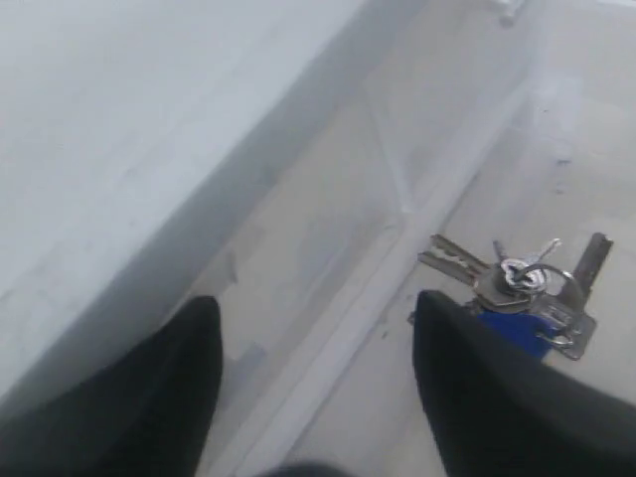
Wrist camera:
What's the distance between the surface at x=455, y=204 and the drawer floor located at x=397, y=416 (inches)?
5.9in.
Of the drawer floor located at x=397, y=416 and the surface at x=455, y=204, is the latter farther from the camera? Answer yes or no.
Yes.
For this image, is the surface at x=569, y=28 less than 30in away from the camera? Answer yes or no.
Yes.
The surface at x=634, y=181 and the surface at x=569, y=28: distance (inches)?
6.7in.
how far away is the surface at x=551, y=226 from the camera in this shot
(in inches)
12.8in.
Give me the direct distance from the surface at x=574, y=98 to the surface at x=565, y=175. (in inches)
3.0in.
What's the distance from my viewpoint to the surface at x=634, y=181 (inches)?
12.7in.
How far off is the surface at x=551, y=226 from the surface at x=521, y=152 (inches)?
2.7in.
